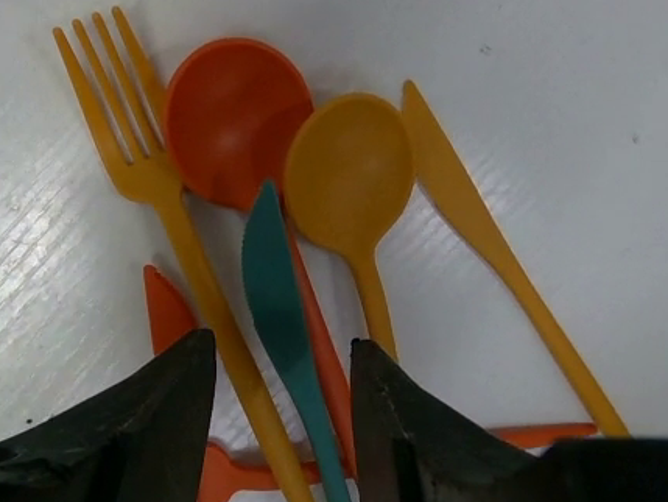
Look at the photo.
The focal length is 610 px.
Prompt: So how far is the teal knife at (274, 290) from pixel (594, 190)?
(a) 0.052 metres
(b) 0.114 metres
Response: (b)

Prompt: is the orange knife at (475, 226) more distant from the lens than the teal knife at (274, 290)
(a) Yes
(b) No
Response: (a)

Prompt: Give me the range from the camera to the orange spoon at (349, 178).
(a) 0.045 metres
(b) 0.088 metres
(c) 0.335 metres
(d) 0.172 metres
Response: (d)

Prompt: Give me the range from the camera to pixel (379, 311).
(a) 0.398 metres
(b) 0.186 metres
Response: (b)

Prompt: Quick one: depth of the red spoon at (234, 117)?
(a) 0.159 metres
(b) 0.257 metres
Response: (a)

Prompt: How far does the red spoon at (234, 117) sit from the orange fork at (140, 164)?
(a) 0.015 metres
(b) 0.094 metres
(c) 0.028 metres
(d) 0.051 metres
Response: (c)

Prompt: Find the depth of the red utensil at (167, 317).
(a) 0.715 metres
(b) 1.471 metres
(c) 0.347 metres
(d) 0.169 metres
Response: (d)

